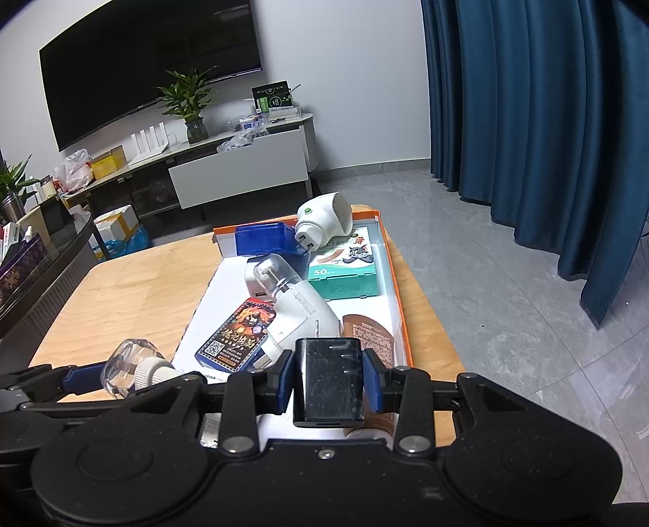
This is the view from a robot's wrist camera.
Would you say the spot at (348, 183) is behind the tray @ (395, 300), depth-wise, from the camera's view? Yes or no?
Yes.
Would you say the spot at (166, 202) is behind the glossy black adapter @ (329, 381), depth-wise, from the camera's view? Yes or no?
Yes.
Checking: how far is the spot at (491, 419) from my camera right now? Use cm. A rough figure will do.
6cm.
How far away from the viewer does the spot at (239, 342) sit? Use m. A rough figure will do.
0.27m.
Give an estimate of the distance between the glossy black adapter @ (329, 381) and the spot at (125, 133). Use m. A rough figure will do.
1.94m.
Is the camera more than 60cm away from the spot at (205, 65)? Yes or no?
Yes.
